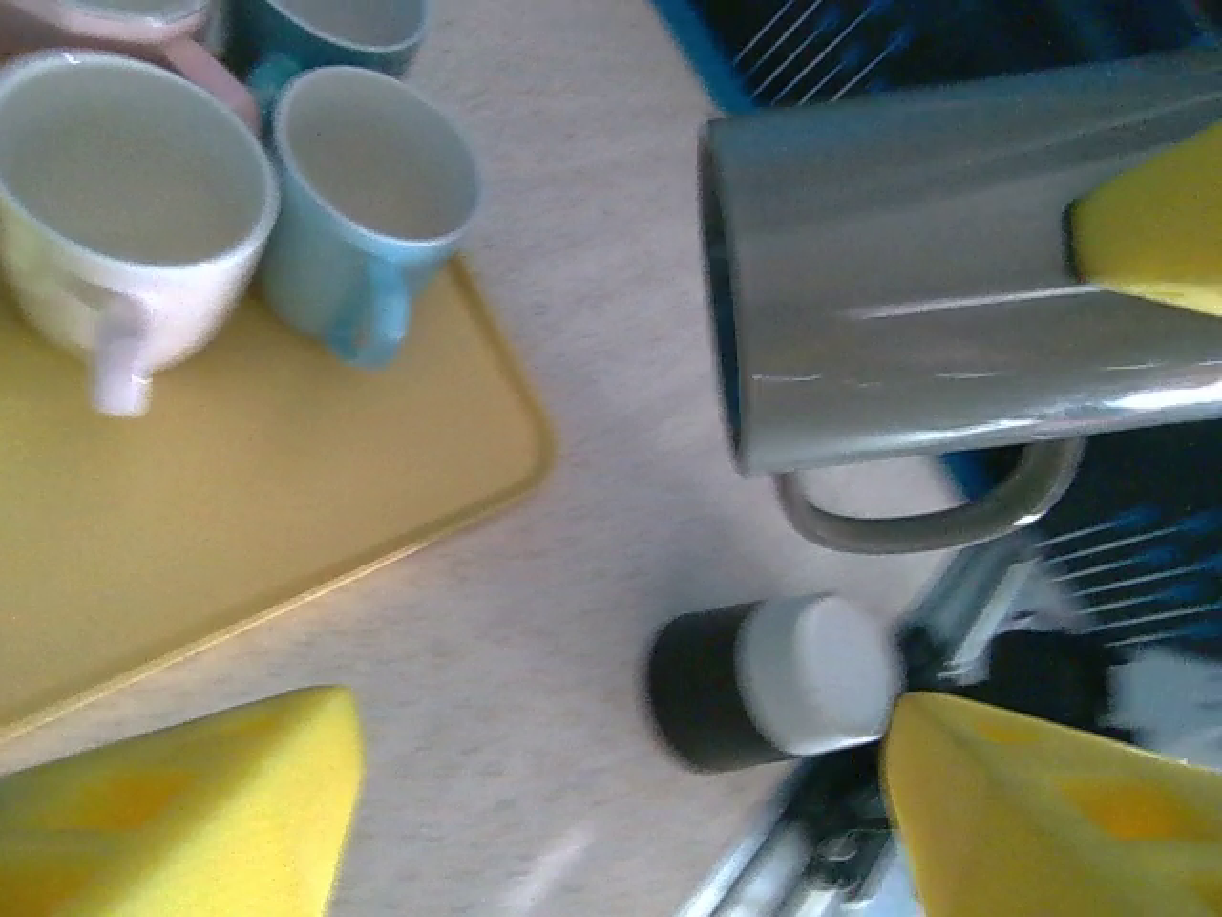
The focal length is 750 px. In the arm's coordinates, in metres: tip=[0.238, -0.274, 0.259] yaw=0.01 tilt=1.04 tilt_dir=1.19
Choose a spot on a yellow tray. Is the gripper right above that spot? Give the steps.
Yellow tray: at (281, 469)
Going straight down, the gripper lands at: (268, 783)
Error right in the image: about -0.020 m
Error up in the image: about 0.127 m
Image right, in the arm's axes = (cos(yaw), sin(yaw)) = (cos(0.01), sin(0.01)) = (1.000, 0.010)
Image up, in the arm's axes = (-sin(yaw), cos(yaw)) = (-0.010, 1.000)
Move = error right * image right + error up * image up = -0.020 * (1.000, 0.010) + 0.127 * (-0.010, 1.000) = (-0.021, 0.127) m
Target = tip + move = (0.238, -0.274) + (-0.021, 0.127) = (0.217, -0.147) m
Distance to move = sqrt((-0.021)^2 + 0.127^2) = 0.129 m
Lined up (within 0.02 m)? 0.129 >= 0.02, so no
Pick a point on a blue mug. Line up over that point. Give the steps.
Blue mug: at (277, 39)
Going straight down, the gripper lands at: (268, 783)
Error right in the image: about -0.066 m
Error up in the image: about 0.267 m
Image right, in the arm's axes = (cos(yaw), sin(yaw)) = (cos(0.01), sin(0.01)) = (1.000, 0.010)
Image up, in the arm's axes = (-sin(yaw), cos(yaw)) = (-0.010, 1.000)
Move = error right * image right + error up * image up = -0.066 * (1.000, 0.010) + 0.267 * (-0.010, 1.000) = (-0.069, 0.266) m
Target = tip + move = (0.238, -0.274) + (-0.069, 0.266) = (0.169, -0.008) m
Distance to move = sqrt((-0.069)^2 + 0.266^2) = 0.275 m
Lined up before the move (within 0.02 m)? 0.275 >= 0.02, so no
